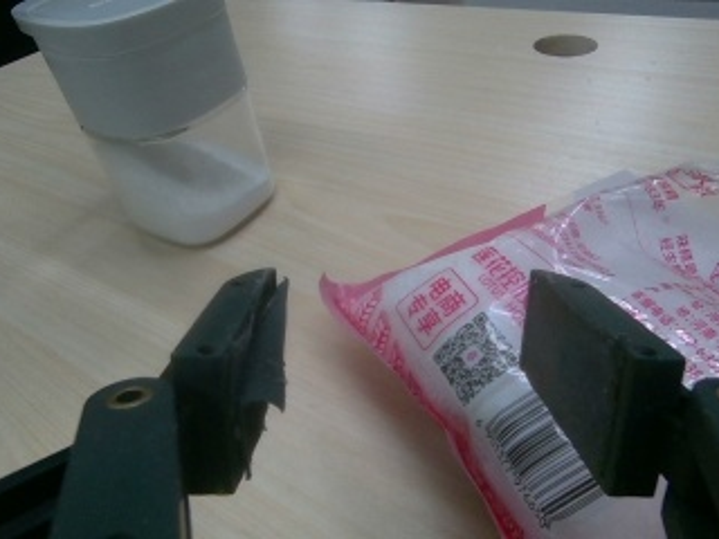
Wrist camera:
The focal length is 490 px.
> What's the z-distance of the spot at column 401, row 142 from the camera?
I'd estimate 32.1 centimeters.
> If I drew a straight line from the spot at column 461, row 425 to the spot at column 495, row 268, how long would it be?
Approximately 5.1 centimeters.
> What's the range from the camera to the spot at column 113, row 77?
Maybe 19.9 centimeters.
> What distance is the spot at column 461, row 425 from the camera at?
It's roughly 13.6 centimeters from the lens.
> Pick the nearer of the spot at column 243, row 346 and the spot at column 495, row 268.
That would be the spot at column 243, row 346.
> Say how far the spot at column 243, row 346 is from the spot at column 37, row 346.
It's about 20.5 centimeters.
